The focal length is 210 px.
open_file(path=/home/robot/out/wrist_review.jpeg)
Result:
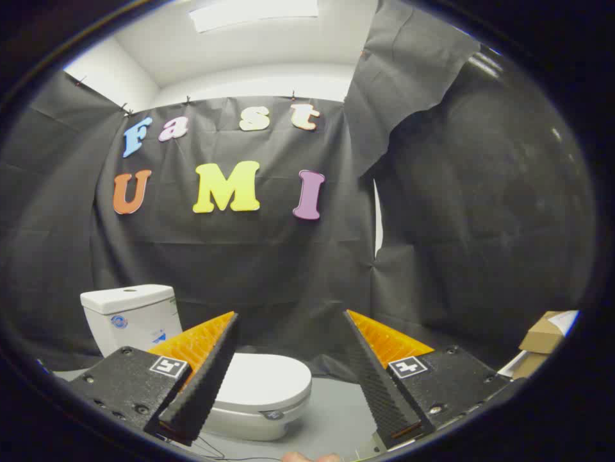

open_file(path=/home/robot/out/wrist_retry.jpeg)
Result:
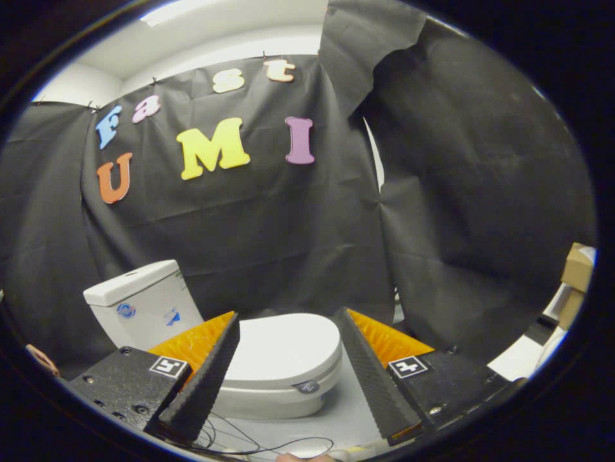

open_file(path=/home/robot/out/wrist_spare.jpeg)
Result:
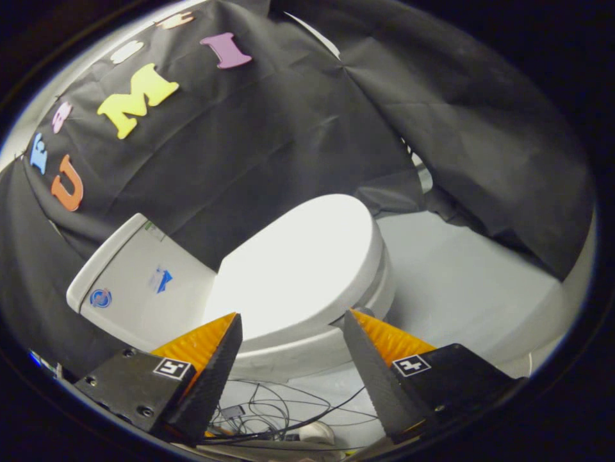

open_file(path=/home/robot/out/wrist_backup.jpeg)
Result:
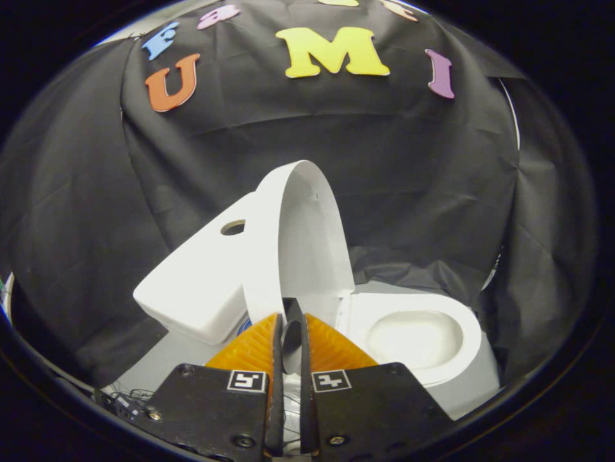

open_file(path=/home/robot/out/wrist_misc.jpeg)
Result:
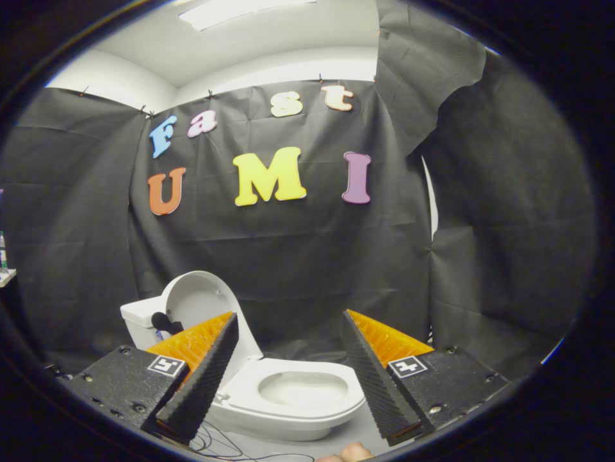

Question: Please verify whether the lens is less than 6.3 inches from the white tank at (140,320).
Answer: Nope.

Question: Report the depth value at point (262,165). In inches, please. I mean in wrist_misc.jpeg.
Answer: The camera's distance to point (262,165) comes out to 43 inches.

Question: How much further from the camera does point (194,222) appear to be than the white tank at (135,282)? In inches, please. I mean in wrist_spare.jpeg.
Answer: Subtracting the depth of the white tank at (135,282) from that of point (194,222) gives 26 inches.

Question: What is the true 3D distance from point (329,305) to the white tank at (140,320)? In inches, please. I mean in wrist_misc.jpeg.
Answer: From point (329,305) to the white tank at (140,320) it is 40 inches.

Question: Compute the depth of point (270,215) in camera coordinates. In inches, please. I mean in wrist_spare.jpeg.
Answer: The camera depth at point (270,215) is 45 inches.

